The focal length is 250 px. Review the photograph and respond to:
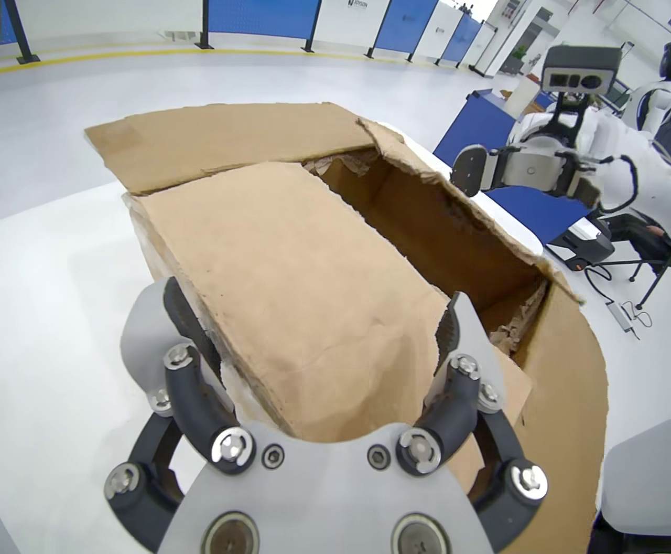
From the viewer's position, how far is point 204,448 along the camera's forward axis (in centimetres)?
6.1

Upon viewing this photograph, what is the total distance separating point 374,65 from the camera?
3706 millimetres

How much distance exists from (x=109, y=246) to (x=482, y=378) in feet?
1.223

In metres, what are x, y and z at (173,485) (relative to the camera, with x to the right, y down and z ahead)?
(-0.044, 0.058, 0.068)

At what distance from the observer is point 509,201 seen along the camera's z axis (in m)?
1.056

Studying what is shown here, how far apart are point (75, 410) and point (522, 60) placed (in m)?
8.170

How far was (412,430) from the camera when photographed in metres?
0.061

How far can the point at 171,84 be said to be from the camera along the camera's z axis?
5.798 ft

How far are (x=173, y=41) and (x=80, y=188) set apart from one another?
2.109 metres

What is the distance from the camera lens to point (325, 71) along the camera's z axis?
287.8 cm

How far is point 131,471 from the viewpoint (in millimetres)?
63

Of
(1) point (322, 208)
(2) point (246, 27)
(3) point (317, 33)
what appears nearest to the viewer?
(1) point (322, 208)

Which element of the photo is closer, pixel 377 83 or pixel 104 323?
pixel 104 323

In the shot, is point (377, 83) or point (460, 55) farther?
point (460, 55)

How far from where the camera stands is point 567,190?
247 millimetres

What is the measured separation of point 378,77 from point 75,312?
14.574 ft

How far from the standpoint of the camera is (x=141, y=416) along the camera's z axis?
0.208m

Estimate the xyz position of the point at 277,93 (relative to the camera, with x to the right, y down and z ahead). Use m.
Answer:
(-0.437, -1.689, 2.189)

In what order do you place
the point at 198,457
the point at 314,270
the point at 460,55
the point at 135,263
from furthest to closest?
the point at 460,55
the point at 135,263
the point at 198,457
the point at 314,270

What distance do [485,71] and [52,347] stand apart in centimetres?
812.2

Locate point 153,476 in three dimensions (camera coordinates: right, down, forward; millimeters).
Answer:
(-47, 53, 65)

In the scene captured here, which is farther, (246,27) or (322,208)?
(246,27)

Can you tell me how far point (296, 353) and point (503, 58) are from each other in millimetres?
7826
